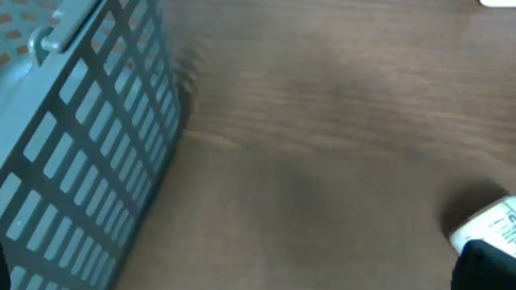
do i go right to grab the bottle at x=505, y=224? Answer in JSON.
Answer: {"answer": true}
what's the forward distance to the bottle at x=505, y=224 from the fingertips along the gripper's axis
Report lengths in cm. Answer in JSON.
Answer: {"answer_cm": 20.1}
